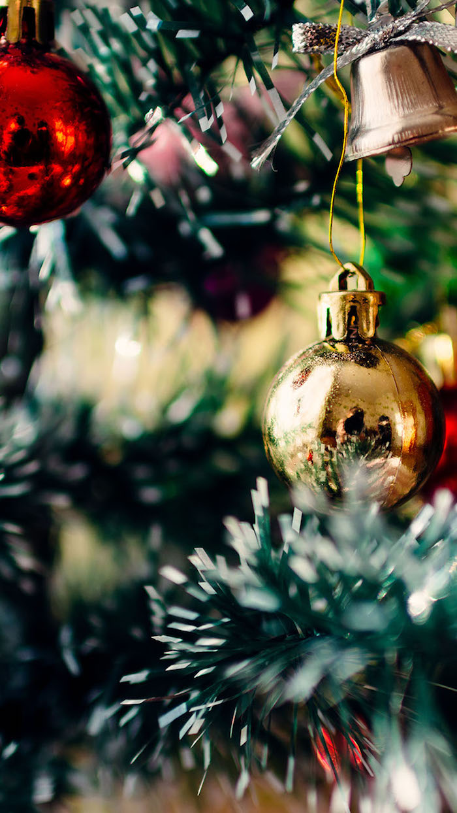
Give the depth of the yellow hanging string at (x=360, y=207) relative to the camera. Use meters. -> 0.209 meters
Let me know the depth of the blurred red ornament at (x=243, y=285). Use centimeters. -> 29.5 centimeters
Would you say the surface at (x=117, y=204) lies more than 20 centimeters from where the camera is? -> yes
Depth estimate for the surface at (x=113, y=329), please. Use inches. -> 12.0 inches
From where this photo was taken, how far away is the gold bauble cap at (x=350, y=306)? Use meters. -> 0.205 meters
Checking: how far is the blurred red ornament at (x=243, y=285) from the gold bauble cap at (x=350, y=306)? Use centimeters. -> 9.4 centimeters
